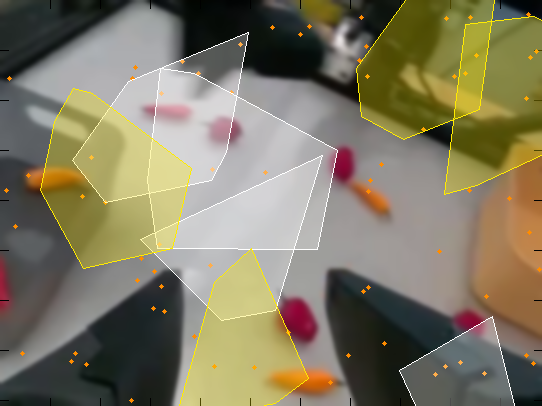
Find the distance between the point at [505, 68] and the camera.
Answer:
about 3.100 meters
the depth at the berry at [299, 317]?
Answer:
about 0.380 meters
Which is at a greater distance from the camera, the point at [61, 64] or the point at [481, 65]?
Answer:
the point at [481, 65]
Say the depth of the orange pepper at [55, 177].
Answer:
about 0.397 meters
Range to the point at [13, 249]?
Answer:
about 0.352 meters
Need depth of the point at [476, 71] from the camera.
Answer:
about 2.975 meters
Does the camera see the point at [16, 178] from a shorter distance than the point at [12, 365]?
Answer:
no
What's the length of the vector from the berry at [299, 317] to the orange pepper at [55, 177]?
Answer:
about 0.249 meters
